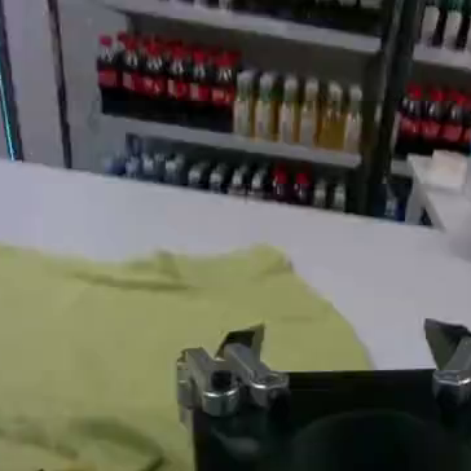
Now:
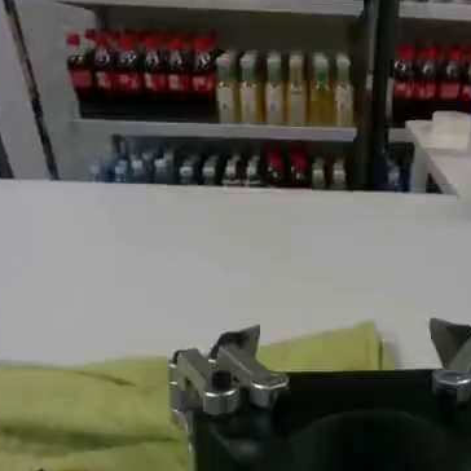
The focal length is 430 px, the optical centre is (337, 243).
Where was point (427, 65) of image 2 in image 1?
[434, 106]
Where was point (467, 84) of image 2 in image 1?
[470, 129]
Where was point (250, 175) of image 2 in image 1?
[255, 187]
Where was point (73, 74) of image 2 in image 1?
[100, 72]
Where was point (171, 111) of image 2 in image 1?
[188, 118]
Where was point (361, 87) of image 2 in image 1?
[370, 119]
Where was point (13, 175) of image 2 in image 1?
[24, 158]
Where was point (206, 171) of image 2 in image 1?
[213, 178]
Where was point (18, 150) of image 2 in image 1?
[35, 136]
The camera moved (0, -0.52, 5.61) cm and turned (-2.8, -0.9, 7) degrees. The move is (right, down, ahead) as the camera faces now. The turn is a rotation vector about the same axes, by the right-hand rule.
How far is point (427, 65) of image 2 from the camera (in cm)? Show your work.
In image 1: (434, 106)
Lens distortion: small
With the camera's turn undone = (434, 106) rotated by (2.8, 0.9, -7) degrees = (424, 70)
Shift in y = 70 - 65 = 5 px, too small to triangulate
Depth ≈ 131.0 cm
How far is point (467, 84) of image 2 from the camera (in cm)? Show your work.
In image 1: (470, 129)
Lens distortion: small
With the camera's turn undone = (470, 129) rotated by (2.8, 0.9, -7) degrees = (463, 89)
Shift in y = 89 - 84 = 5 px, too small to triangulate
Depth ≈ 132.2 cm
